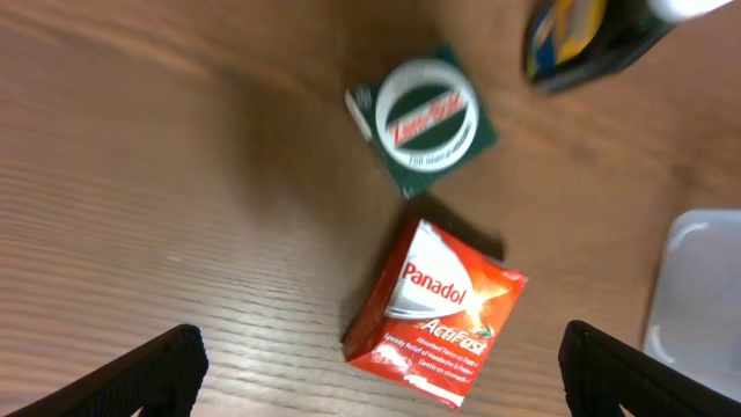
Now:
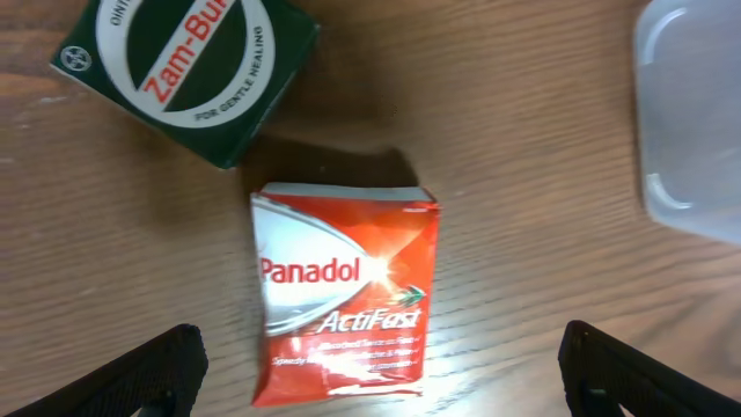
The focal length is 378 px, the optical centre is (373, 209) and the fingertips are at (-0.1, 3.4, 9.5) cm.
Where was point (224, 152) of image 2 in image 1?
[409, 186]
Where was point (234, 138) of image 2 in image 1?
[422, 182]
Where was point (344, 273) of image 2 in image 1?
[454, 296]
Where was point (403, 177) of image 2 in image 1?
[495, 253]
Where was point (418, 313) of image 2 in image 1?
[484, 346]
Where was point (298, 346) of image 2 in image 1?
[404, 332]
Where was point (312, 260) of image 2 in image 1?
[439, 278]
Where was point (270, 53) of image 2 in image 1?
[467, 144]
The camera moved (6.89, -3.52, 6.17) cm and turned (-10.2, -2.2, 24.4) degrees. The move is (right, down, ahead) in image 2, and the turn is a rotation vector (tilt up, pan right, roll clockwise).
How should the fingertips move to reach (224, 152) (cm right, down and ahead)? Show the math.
In image 1: (409, 186)
Lens distortion: small
With the camera's turn undone = (409, 186) rotated by (10.2, 2.2, -24.4) degrees = (397, 102)
Disparity in x = 397 - 224 = 173 px
Pixels from centre = 397 - 373 = 24 px
Depth = (focal length × move right - pixels from centre × move ahead) / disparity = (378 × 6.89 - 24 × 6.17) / 173 = (2604.42 - 148.08) / 173 = 2456.34 / 173 = 14.2 cm
Right of the camera = (x - centre x) × depth / focal length = (224 - 373) × 14.2 / 378 = -5.6 cm
Down from the camera = (y - centre y) × depth / focal length = (152 - 209) × 14.2 / 378 = -2.1 cm
Offset = (right, down, depth) - fingertips = (-5.6, -2.1, 14.2) - (-0.1, 3.4, 9.5) = (-5.5, -5.5, 4.7) cm
Between the fingers? no
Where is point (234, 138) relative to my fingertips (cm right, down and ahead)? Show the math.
In image 1: (422, 182)
Lens distortion: small
With the camera's turn undone = (422, 182) rotated by (10.2, 2.2, -24.4) degrees = (408, 93)
Disparity in x = 408 - 234 = 174 px
Pixels from centre = 408 - 373 = 35 px
Depth = (focal length × move right - pixels from centre × move ahead) / disparity = (378 × 6.89 - 35 × 6.17) / 174 = (2604.42 - 215.95) / 174 = 2388.47 / 174 = 13.7 cm
Right of the camera = (x - centre x) × depth / focal length = (234 - 373) × 13.7 / 378 = -5.0 cm
Down from the camera = (y - centre y) × depth / focal length = (138 - 209) × 13.7 / 378 = -2.6 cm
Offset = (right, down, depth) - fingertips = (-5.0, -2.6, 13.7) - (-0.1, 3.4, 9.5) = (-4.9, -6.0, 4.2) cm
Between the fingers? no
